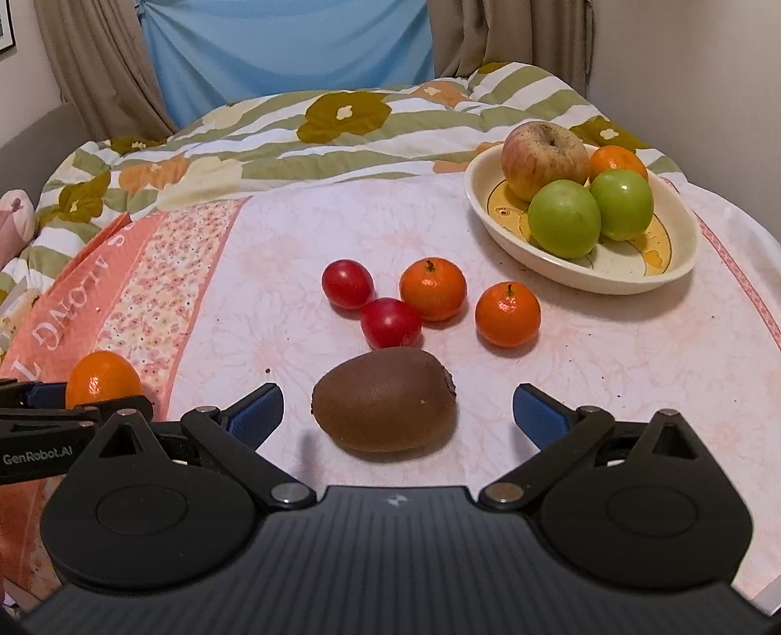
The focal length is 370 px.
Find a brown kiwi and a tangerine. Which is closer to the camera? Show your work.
Brown kiwi: pixel (389, 400), depth: about 11.6 cm
Tangerine: pixel (508, 309), depth: about 18.6 cm
Depths: 11.6 < 18.6
Answer: brown kiwi
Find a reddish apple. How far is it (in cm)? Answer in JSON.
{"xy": [541, 153], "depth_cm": 23.7}
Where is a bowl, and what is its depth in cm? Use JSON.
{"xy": [638, 265], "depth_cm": 22.6}
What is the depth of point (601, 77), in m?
1.031
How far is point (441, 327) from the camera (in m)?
0.214
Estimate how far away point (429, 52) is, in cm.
122.8
